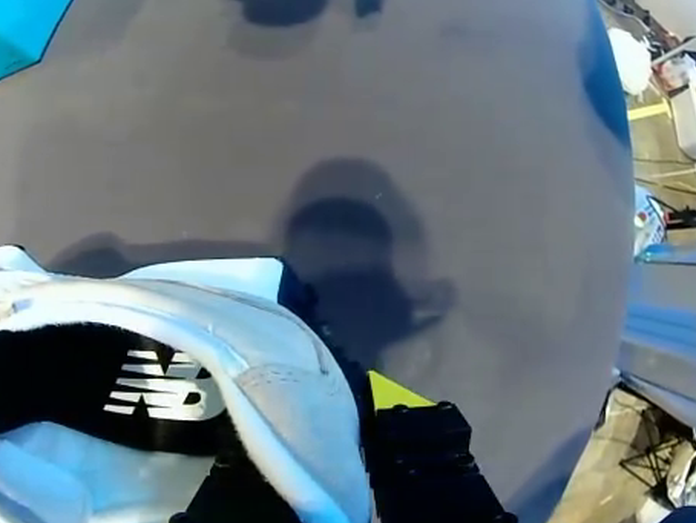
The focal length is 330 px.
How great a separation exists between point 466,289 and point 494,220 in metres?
0.052

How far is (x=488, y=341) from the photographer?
21.3 centimetres

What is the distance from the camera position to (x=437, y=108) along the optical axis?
205 mm

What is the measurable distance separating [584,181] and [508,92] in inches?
3.89

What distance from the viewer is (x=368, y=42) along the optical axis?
0.201 metres

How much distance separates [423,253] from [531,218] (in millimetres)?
90

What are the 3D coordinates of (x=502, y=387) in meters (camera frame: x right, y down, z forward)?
(0.118, 0.097, 0.216)

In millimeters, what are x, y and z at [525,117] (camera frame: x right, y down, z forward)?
(139, -112, 209)

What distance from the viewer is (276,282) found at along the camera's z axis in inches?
5.26

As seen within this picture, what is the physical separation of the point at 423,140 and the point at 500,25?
0.489 ft

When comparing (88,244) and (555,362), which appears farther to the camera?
(555,362)

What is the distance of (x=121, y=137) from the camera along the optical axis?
0.635ft

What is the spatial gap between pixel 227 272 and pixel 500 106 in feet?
0.726

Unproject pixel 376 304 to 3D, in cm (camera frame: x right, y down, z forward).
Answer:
(1.8, 2.8, 20.8)

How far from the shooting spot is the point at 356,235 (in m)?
0.206

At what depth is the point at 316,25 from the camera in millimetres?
198

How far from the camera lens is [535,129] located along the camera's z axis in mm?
209

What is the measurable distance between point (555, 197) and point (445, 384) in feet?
0.542

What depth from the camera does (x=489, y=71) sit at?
20.6cm
